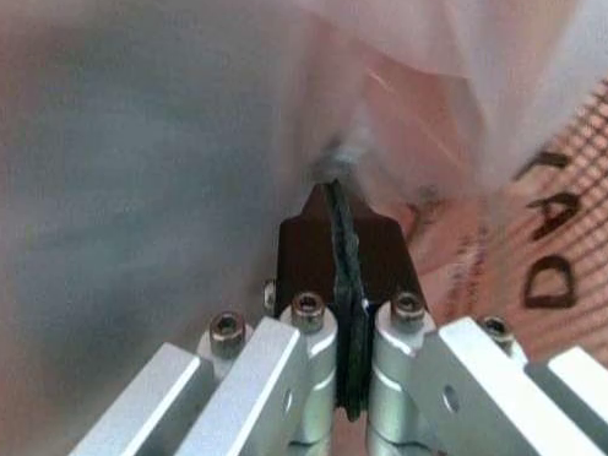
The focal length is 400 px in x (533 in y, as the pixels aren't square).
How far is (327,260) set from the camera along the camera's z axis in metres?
0.112

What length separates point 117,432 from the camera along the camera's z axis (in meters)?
0.066

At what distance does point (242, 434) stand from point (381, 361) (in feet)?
0.135

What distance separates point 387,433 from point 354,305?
0.024 metres

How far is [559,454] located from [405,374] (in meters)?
0.035

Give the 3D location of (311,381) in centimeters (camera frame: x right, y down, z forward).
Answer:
(0.2, 2.6, 8.9)

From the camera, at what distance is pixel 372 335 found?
0.100m

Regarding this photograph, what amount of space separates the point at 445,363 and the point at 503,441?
1.4 cm

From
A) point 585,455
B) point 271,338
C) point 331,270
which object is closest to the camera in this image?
point 585,455

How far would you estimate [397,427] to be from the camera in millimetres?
95

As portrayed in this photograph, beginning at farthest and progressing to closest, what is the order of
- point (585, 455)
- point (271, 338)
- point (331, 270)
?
1. point (331, 270)
2. point (271, 338)
3. point (585, 455)

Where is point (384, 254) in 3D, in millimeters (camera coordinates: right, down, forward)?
(23, 6, 113)

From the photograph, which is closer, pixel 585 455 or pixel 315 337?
pixel 585 455

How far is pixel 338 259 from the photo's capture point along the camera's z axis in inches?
4.42

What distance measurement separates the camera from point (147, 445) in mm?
66

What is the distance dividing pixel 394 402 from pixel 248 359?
0.038 m

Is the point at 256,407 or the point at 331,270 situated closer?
the point at 256,407

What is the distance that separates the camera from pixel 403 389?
91mm

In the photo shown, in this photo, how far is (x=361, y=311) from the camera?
99 millimetres

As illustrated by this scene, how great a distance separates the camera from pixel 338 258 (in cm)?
11.2

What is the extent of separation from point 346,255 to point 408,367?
0.104ft

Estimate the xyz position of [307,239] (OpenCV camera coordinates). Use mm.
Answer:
(1, 3, 120)

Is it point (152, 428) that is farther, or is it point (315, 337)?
point (315, 337)
